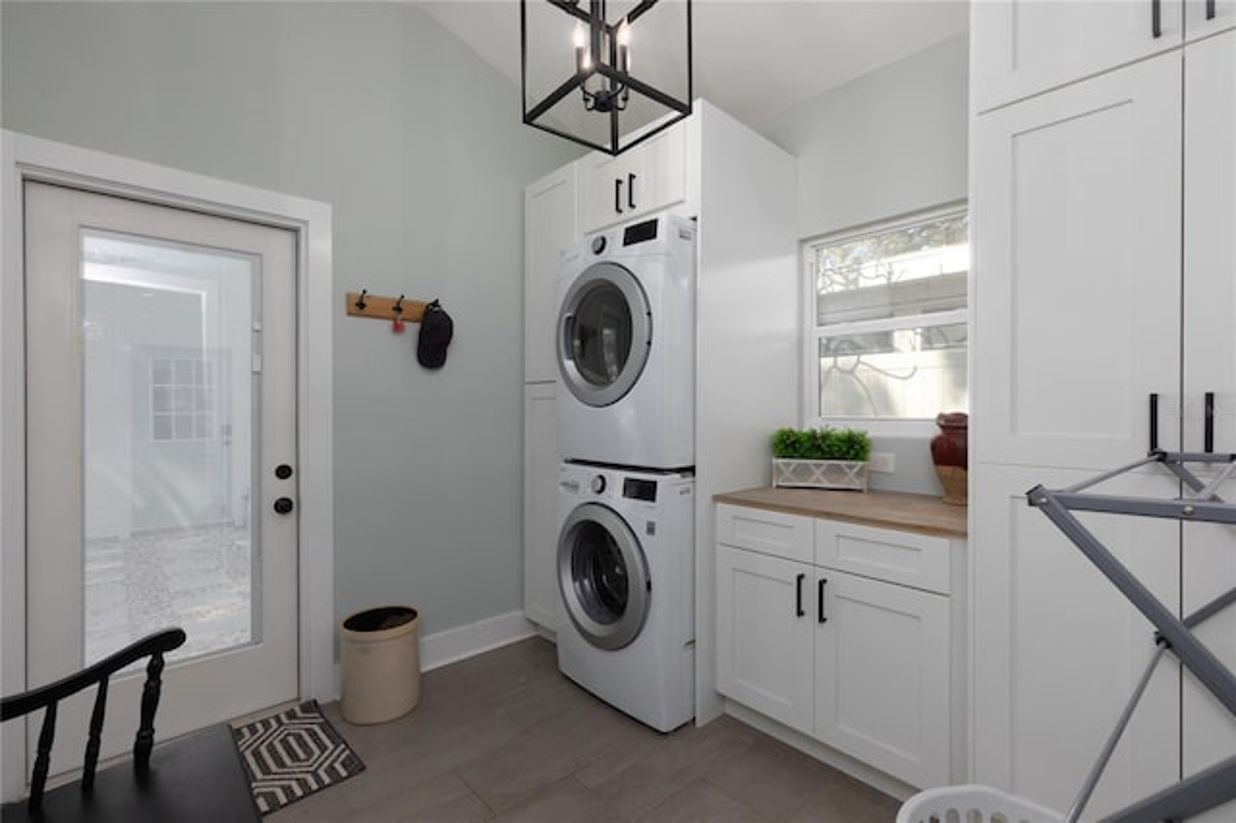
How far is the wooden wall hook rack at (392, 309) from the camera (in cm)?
255.1
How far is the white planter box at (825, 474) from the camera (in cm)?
233.6
